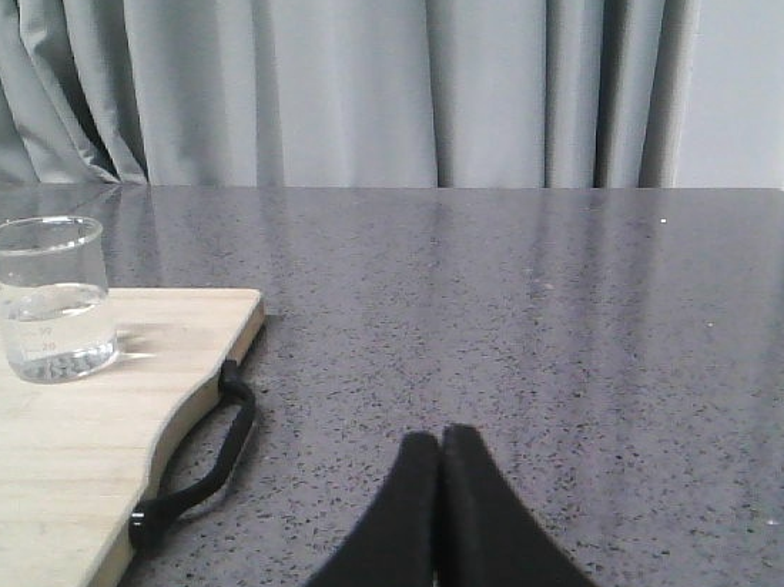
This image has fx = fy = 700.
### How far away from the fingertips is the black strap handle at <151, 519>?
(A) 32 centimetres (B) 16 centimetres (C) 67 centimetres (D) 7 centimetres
(B)

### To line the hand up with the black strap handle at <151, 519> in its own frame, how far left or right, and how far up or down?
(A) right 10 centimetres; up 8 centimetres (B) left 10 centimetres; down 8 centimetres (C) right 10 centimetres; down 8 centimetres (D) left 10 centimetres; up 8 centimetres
(B)

